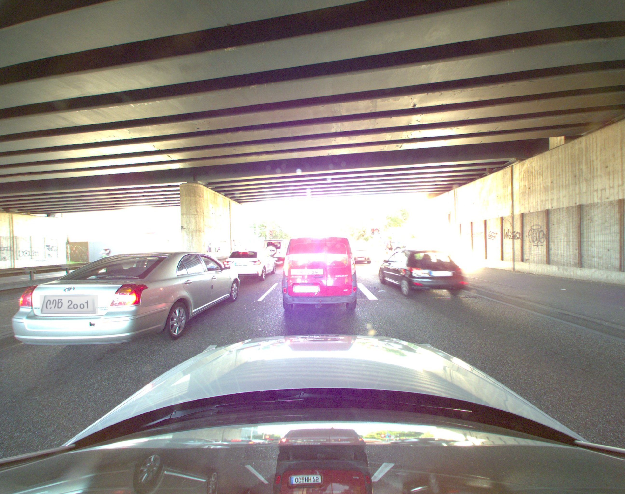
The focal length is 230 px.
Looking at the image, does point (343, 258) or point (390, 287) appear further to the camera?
point (390, 287)

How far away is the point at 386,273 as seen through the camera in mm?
8649

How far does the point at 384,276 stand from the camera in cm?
901

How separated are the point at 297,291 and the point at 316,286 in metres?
0.44

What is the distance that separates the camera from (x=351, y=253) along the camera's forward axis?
528cm

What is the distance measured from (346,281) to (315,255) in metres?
0.91

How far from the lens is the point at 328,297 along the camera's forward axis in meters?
5.15

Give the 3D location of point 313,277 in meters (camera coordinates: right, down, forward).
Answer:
(-0.07, 0.69, 5.17)

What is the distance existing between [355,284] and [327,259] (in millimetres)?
851

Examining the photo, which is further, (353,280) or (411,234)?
(411,234)

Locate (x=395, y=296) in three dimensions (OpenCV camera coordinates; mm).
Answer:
(2289, 1465, 6834)

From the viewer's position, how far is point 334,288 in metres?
5.16

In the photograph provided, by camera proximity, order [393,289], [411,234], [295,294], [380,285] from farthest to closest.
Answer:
[411,234] > [380,285] > [393,289] > [295,294]

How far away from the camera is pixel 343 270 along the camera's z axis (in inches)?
205

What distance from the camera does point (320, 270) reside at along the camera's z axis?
5.19 m

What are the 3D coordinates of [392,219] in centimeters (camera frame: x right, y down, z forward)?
(2214, -750, 6801)

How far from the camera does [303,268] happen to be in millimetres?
5171

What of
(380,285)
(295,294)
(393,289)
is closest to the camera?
(295,294)

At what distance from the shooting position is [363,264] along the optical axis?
1708 cm

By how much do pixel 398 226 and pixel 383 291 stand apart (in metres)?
68.7

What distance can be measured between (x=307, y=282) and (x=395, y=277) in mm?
3822

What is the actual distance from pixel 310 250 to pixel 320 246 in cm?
25

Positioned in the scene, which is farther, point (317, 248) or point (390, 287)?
point (390, 287)
